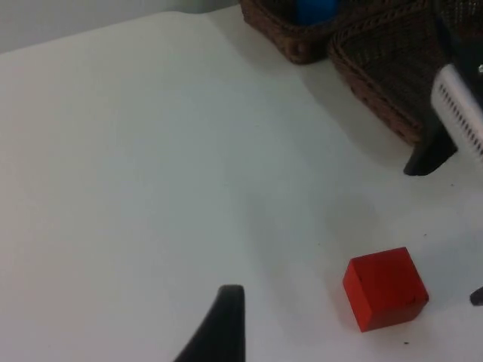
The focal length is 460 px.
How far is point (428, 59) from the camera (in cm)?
58.3
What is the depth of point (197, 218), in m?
0.479
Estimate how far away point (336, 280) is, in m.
0.434
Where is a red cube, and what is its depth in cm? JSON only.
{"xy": [385, 288], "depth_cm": 37.5}
